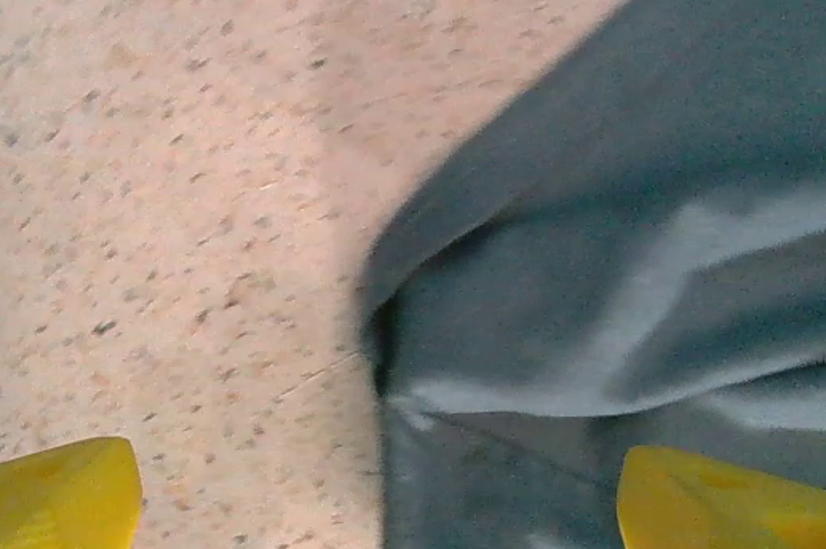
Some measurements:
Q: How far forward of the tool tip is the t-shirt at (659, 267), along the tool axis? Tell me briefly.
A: Approx. 96 millimetres.
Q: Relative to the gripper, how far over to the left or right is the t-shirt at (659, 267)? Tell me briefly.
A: 83 millimetres right to line up with the t-shirt at (659, 267).
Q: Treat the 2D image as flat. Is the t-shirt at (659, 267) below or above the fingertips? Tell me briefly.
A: The t-shirt at (659, 267) appears above the fingertips in the 2D image.
